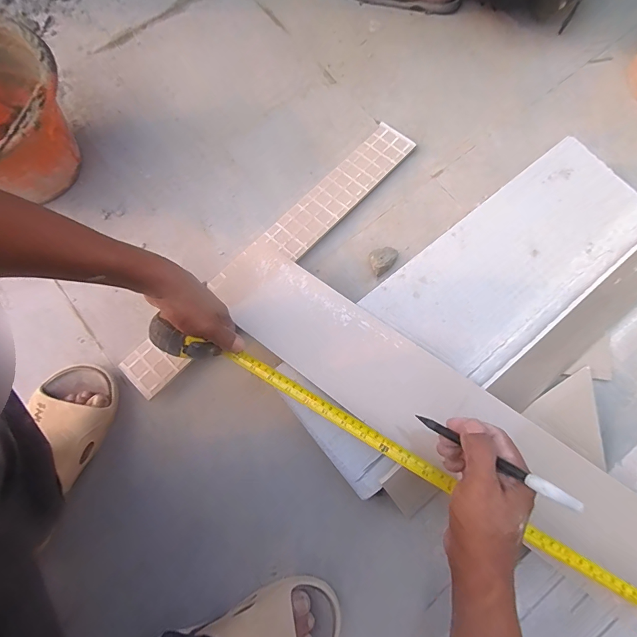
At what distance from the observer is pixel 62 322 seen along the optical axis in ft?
1.93

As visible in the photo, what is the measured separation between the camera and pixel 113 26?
0.73 m

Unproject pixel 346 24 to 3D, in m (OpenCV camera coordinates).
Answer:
(0.055, -0.574, 0.750)

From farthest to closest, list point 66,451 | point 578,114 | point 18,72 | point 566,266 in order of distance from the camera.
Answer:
1. point 578,114
2. point 18,72
3. point 566,266
4. point 66,451

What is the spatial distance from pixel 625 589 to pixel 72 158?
888mm

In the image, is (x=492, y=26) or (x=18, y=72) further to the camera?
(x=492, y=26)

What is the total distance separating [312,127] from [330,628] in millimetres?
751

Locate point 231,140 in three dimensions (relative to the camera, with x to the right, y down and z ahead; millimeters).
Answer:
(-156, -317, 683)

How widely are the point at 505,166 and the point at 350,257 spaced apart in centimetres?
31.7

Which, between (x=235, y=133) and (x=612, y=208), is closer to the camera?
(x=612, y=208)

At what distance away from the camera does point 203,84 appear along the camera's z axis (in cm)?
69.9

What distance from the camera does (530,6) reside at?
2.355 feet

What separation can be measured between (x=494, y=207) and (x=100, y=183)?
24.99 inches

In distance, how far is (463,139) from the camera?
0.68m

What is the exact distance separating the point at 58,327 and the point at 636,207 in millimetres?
886

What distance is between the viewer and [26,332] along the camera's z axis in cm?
58.3

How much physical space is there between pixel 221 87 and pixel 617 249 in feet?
2.30

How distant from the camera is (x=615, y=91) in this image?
70.3 cm

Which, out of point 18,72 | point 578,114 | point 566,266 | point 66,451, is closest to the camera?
point 66,451

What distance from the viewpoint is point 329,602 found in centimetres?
46.6

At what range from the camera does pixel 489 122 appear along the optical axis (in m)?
0.69

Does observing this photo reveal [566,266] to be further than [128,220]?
No

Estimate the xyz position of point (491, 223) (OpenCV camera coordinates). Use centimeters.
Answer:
(25.0, -13.8, 55.3)
